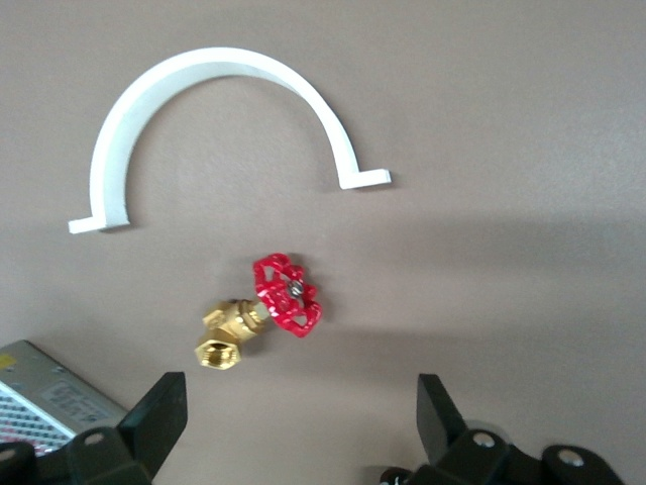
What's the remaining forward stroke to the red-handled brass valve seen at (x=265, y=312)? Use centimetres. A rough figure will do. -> roughly 6 centimetres
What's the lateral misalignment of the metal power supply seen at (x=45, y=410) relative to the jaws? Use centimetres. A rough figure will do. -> left: 17 centimetres
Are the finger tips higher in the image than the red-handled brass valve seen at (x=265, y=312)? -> no
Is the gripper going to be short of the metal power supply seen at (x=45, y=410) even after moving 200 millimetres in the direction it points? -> no
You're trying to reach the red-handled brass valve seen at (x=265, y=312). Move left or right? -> left
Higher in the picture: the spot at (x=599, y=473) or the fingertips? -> the fingertips
